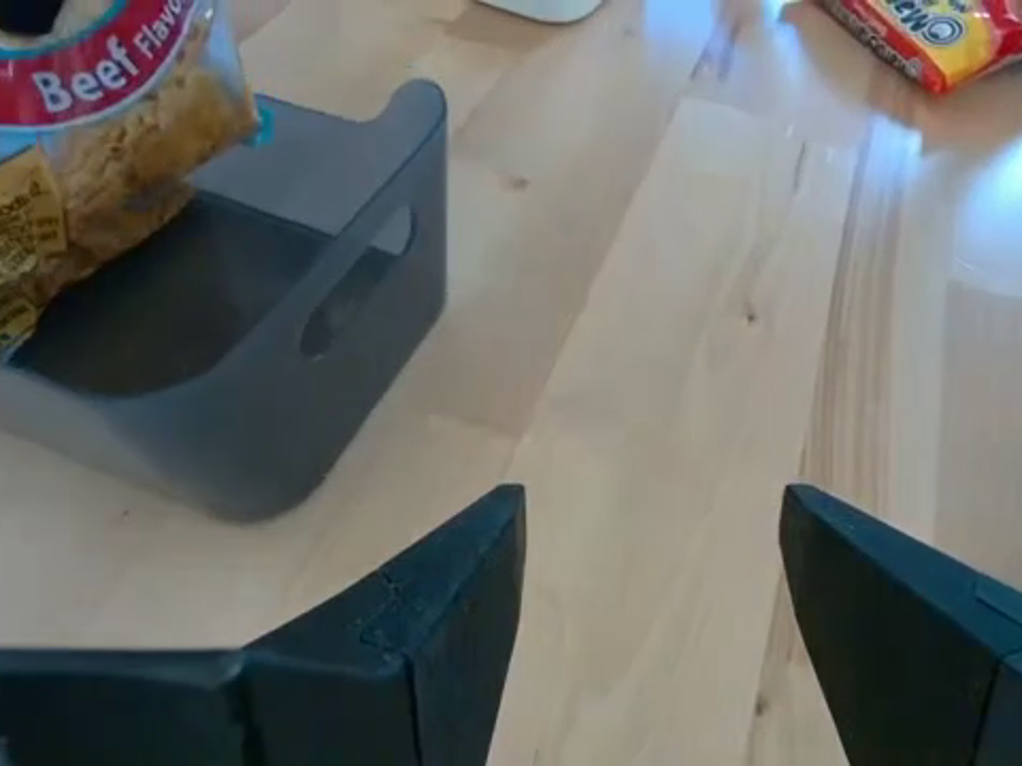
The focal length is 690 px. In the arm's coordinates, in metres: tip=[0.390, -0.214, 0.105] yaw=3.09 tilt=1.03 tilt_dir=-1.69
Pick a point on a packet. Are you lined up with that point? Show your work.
Packet: at (62, 124)
Going straight down, the gripper lands at: (576, 699)
Gap right in the picture ≈ -0.158 m
Gap up in the picture ≈ 0.125 m
Picture right, in the arm's axes = (cos(yaw), sin(yaw)) = (cos(3.09), sin(3.09)) = (-0.999, 0.052)
Picture up, in the arm's axes = (-sin(yaw), cos(yaw)) = (-0.052, -0.999)
Move = gap right × picture right + gap up × picture up = -0.158 × (-0.999, 0.052) + 0.125 × (-0.052, -0.999) = (0.151, -0.133) m
Target = tip + move = (0.390, -0.214) + (0.151, -0.133) = (0.541, -0.347) m
Length of the move = √(0.151² + (-0.133)²) = 0.201 m
Lined up (within 0.02 m)? 0.201 ≥ 0.02, so no
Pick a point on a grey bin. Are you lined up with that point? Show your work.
Grey bin: at (286, 328)
Going straight down, the gripper lands at: (576, 699)
Gap right in the picture ≈ -0.080 m
Gap up in the picture ≈ 0.064 m
Picture right, in the arm's axes = (cos(yaw), sin(yaw)) = (cos(3.09), sin(3.09)) = (-0.999, 0.052)
Picture up, in the arm's axes = (-sin(yaw), cos(yaw)) = (-0.052, -0.999)
Move = gap right × picture right + gap up × picture up = -0.080 × (-0.999, 0.052) + 0.064 × (-0.052, -0.999) = (0.077, -0.068) m
Target = tip + move = (0.390, -0.214) + (0.077, -0.068) = (0.467, -0.282) m
Length of the move = √(0.077² + (-0.068)²) = 0.103 m
Lined up (within 0.02 m)? 0.103 ≥ 0.02, so no
